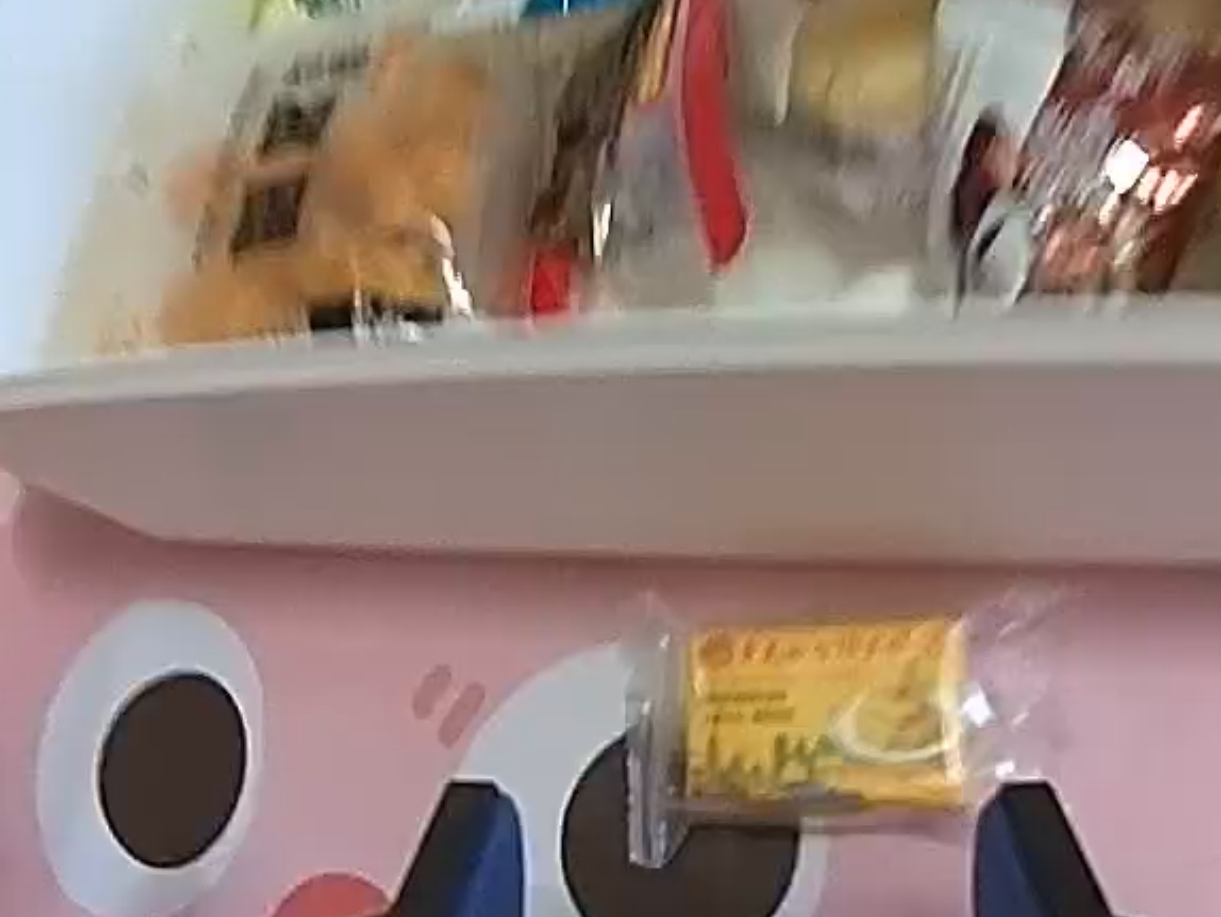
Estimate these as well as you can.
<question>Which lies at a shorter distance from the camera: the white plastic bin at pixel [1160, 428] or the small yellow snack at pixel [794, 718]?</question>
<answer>the white plastic bin</answer>
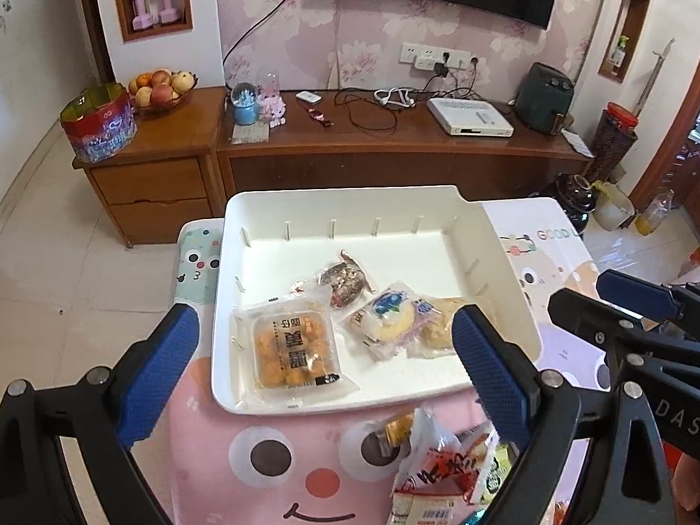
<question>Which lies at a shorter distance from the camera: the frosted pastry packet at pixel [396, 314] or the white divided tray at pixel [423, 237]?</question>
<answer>the frosted pastry packet</answer>
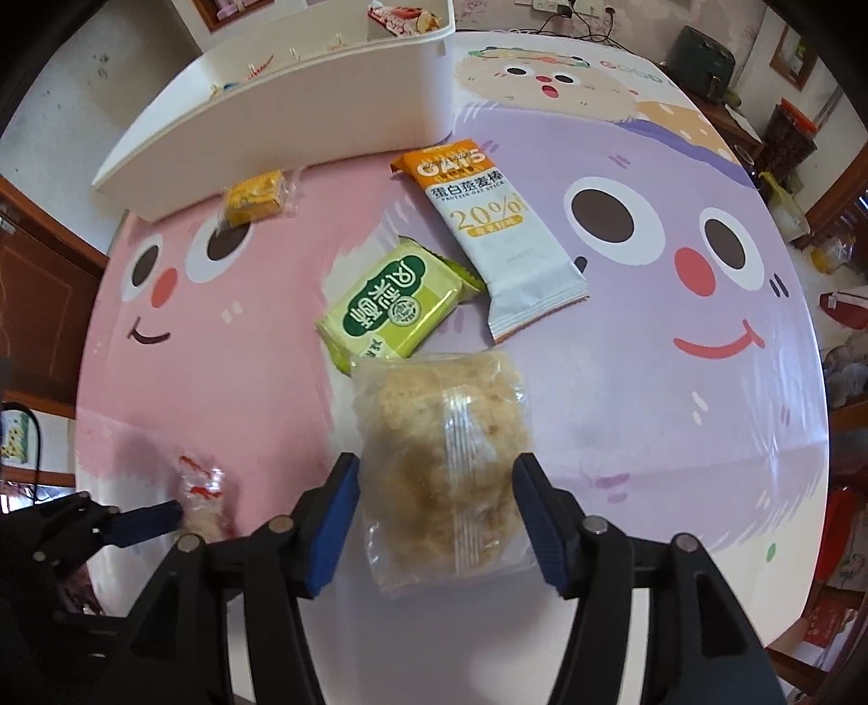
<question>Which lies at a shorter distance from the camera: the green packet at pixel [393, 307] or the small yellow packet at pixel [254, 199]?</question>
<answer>the green packet</answer>
